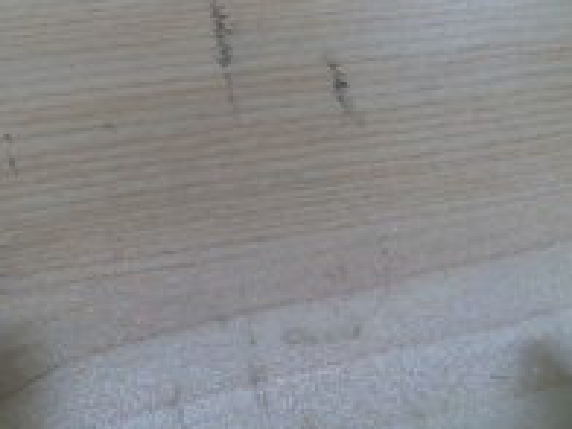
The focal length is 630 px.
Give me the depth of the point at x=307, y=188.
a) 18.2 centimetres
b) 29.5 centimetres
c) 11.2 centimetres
c
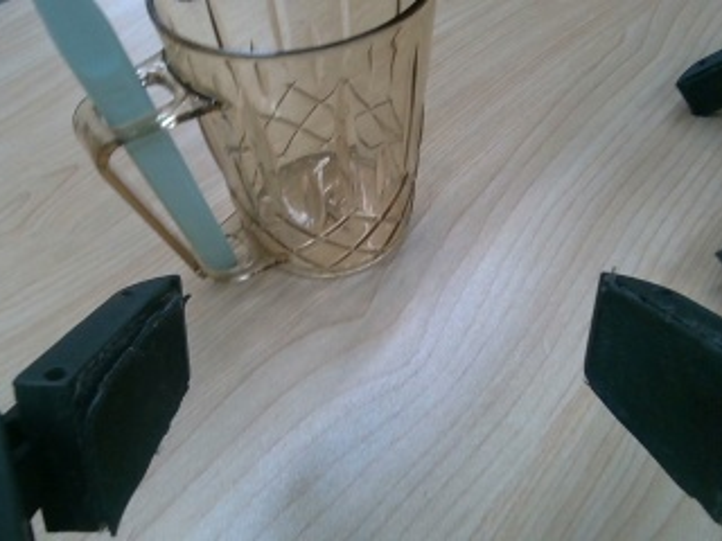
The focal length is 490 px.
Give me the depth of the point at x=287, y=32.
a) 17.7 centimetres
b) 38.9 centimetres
a
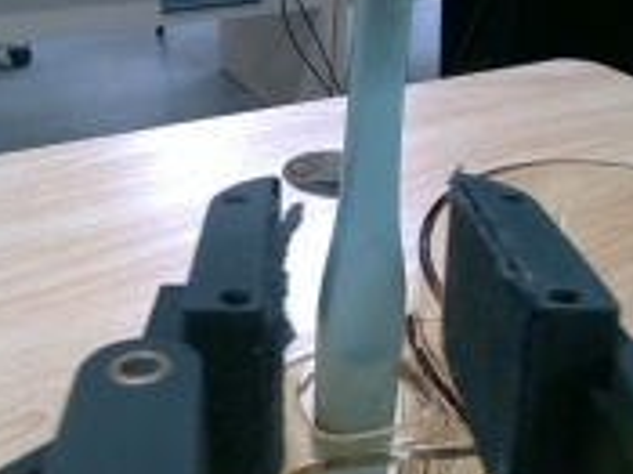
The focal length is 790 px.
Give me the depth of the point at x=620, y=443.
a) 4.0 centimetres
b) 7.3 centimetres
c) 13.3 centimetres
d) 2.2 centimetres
b
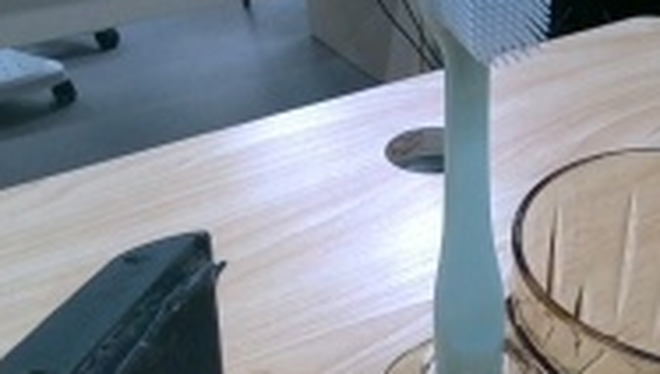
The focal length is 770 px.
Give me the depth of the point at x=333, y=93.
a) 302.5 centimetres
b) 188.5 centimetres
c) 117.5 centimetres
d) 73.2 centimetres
b
